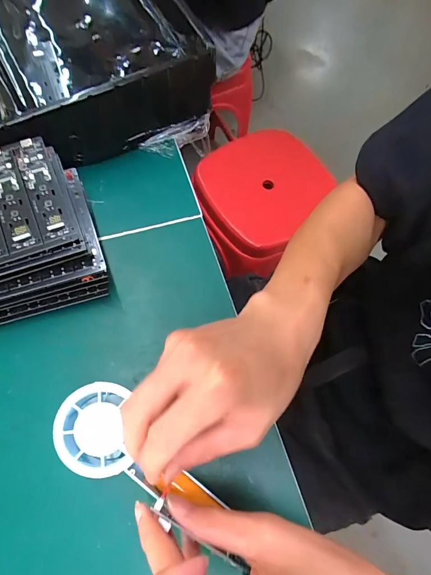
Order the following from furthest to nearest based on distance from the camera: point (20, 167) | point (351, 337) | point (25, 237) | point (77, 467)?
point (351, 337) → point (20, 167) → point (25, 237) → point (77, 467)

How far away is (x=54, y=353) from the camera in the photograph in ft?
0.85

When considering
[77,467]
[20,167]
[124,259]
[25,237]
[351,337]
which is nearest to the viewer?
[77,467]

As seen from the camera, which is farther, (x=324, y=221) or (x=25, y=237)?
(x=324, y=221)

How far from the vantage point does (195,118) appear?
0.36m

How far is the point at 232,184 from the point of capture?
0.74 meters

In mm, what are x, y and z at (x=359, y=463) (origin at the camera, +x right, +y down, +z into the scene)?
(172, 218, 386)

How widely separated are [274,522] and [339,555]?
3.2 cm

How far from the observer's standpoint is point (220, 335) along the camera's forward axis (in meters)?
0.19

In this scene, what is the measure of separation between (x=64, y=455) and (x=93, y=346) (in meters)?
0.10

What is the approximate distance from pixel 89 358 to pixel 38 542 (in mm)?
145

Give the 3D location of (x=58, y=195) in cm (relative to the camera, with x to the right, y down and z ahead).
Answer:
(-12.4, -6.8, 25.3)

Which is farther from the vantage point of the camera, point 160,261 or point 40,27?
point 40,27

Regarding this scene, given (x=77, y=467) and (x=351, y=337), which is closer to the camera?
(x=77, y=467)

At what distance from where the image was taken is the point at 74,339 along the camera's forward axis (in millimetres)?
265

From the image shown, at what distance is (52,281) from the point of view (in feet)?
0.80

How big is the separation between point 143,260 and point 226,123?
3.803 ft

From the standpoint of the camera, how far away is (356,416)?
39.2 centimetres

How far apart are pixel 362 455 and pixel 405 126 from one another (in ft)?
1.13

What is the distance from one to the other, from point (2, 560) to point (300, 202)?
2.516 ft

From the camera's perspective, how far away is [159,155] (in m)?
0.36

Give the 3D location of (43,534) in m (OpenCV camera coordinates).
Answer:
(-0.133, 0.191, 0.213)

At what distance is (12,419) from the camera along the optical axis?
0.779 feet
